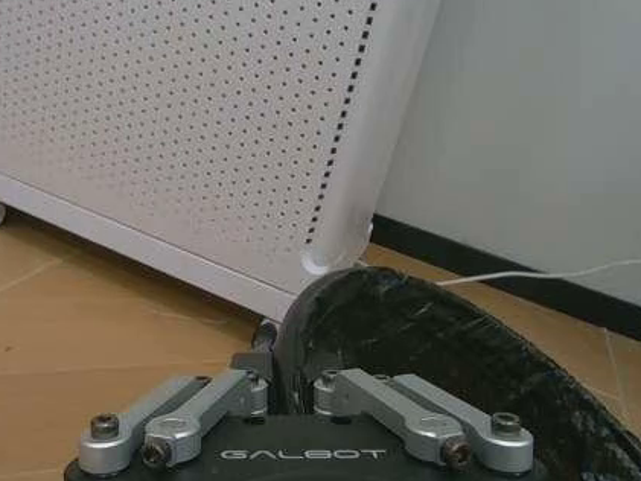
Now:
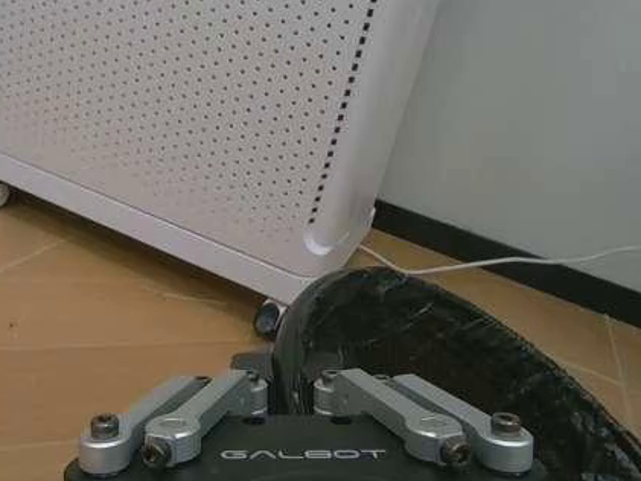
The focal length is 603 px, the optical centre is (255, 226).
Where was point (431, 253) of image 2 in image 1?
[429, 267]
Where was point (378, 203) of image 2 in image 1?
[375, 217]
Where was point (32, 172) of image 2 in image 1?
[29, 192]
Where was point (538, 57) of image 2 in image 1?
[533, 71]
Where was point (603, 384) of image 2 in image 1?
[603, 400]
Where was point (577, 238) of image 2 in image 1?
[575, 251]
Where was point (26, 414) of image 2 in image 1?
[23, 441]
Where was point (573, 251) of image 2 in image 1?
[571, 265]
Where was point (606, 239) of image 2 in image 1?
[604, 253]
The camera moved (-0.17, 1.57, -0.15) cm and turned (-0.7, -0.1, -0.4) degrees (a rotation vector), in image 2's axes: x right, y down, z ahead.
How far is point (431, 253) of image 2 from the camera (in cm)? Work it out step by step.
Same point in image 1: (429, 267)
Lens distortion: small
Corrected for the turn = (429, 267) rotated by (0.7, 0.1, 0.4) degrees = (430, 261)
Shift in y = 261 - 253 = 8 px, too small to triangulate
Estimated depth ≈ 113.5 cm
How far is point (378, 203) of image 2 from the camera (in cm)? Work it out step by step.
Same point in image 1: (375, 217)
Lens distortion: small
Corrected for the turn = (375, 217) rotated by (0.7, 0.1, 0.4) degrees = (376, 210)
Shift in y = 210 - 203 = 7 px, too small to triangulate
Estimated depth ≈ 117.2 cm
